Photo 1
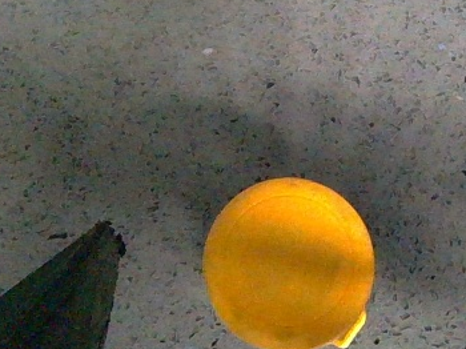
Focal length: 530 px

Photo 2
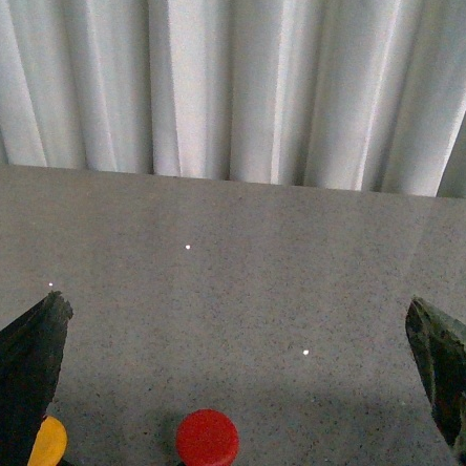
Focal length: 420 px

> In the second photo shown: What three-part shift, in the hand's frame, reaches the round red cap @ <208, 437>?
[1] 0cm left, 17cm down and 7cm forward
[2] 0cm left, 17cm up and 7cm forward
1
